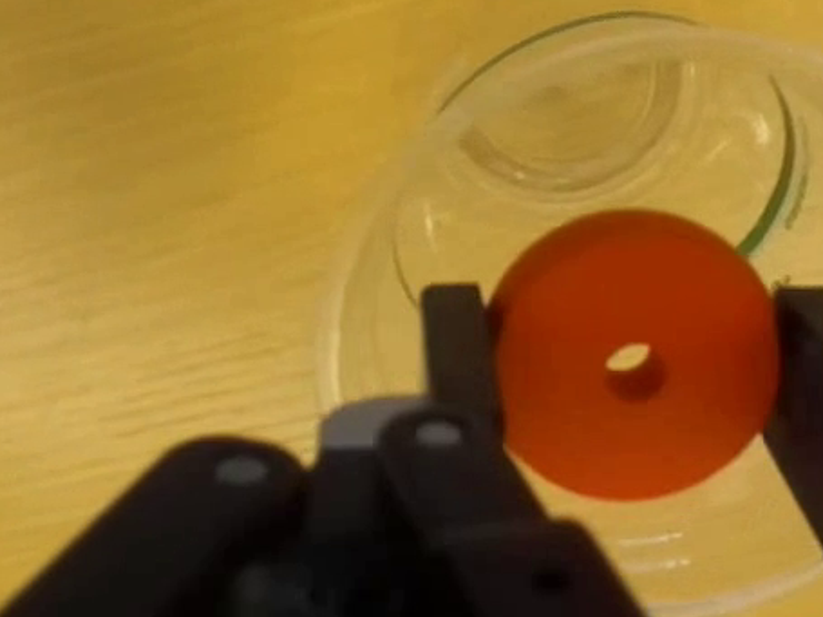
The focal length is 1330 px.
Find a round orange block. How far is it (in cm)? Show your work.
Pixel: (632, 312)
Edge pixels: (614, 212), (658, 496)
Span in the image = √((658 − 614)² + (496 − 212)²) = 287 px
True span ≈ 3.6 cm
Distance = focal length × true span ÷ span in the image = 1330 × 3.6 ÷ 287 = 16.7 cm
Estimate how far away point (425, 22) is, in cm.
27.5
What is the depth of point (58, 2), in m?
0.272
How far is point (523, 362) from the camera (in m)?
0.165
